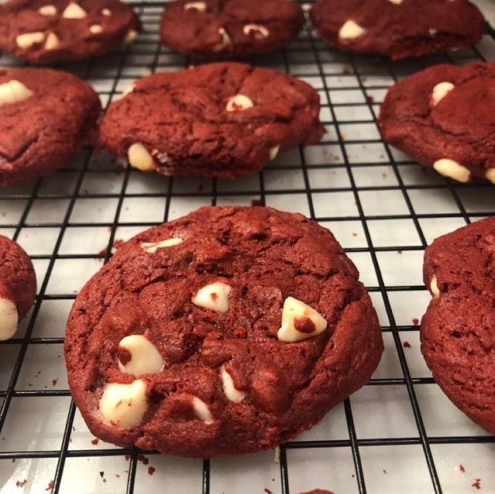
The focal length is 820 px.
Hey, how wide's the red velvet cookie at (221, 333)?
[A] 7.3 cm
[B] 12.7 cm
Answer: A
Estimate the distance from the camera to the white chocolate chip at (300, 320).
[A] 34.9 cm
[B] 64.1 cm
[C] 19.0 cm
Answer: C
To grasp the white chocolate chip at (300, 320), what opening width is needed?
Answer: 1.0 cm
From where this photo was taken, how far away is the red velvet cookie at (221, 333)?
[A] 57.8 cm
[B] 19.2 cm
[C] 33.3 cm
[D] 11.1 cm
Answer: B
